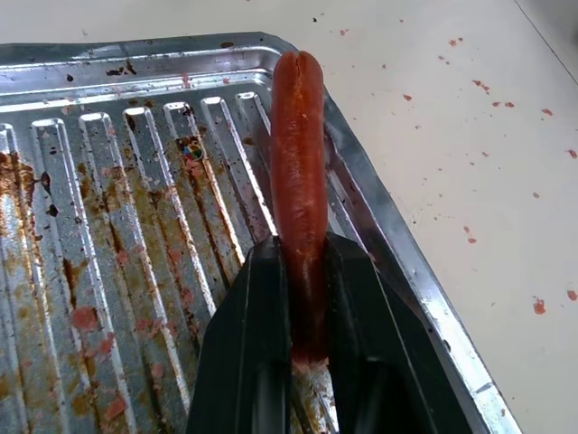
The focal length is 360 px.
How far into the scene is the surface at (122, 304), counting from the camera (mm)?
94

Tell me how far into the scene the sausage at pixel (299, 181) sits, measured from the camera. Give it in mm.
96

